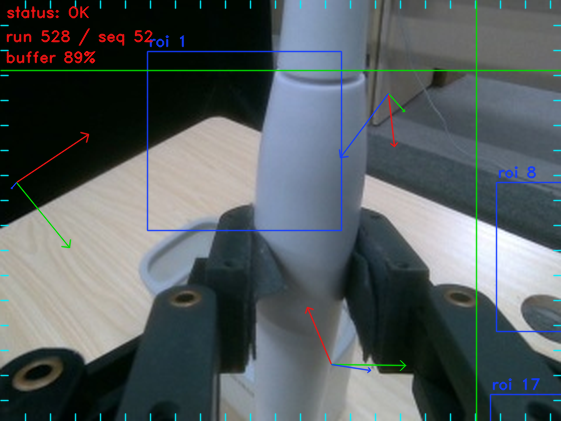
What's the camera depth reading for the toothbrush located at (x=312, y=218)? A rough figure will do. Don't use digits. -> Eight centimetres.
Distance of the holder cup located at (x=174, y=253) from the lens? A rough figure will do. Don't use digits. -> Twenty-eight centimetres.
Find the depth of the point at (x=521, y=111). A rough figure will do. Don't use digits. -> One hundred seventy-eight centimetres.
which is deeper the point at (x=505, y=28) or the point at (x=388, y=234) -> The point at (x=505, y=28).
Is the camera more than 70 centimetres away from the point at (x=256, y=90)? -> Yes.
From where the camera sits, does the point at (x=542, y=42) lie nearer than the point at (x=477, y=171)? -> Yes.
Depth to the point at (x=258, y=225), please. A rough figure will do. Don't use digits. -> Nine centimetres.
